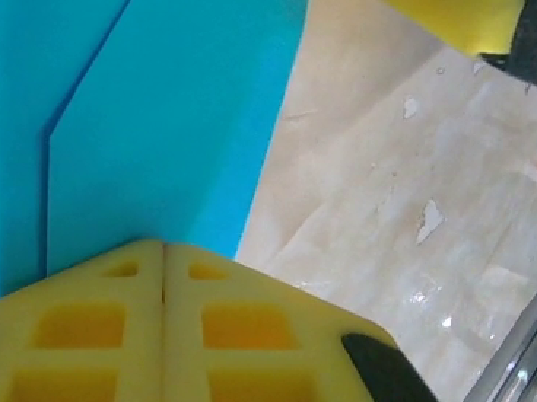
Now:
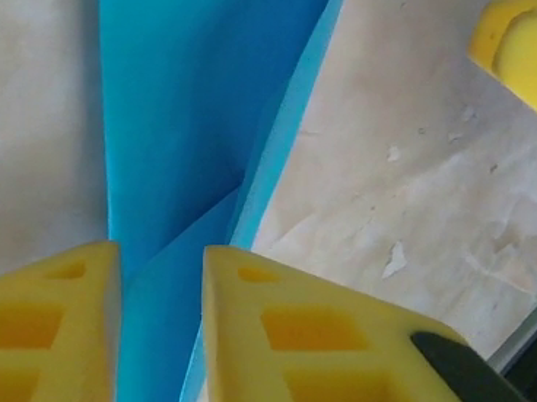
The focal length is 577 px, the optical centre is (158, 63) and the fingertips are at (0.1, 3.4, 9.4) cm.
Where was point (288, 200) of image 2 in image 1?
[286, 199]
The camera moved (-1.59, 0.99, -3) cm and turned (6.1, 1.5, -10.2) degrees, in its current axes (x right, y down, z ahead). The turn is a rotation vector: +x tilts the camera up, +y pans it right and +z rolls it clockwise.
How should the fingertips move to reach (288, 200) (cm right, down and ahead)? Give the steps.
Match in image 1: (286, 199)
Lens distortion: small
Corrected for the turn = (286, 199) rotated by (-6.1, -1.5, 10.2) degrees = (242, 285)
Parallax in y = 285 - 200 = 85 px
Pixels from centre = 285 - 63 = 222 px
Depth = (focal length × move down - pixels from centre × move ahead) / parallax = (577 × 0.99 - 222 × (-3)) / 85 = (571.23 - (-666)) / 85 = 1237.23 / 85 = 14.6 cm
Right of the camera = (x - centre x) × depth / focal length = (288 - 158) × 14.6 / 577 = 3.3 cm
Down from the camera = (y - centre y) × depth / focal length = (200 - 63) × 14.6 / 577 = 3.5 cm
Offset = (right, down, depth) - fingertips = (3.3, 3.5, 14.6) - (0.1, 3.4, 9.4) = (3.2, 0.1, 5.2) cm
Would the fingertips close on that exact spot? no
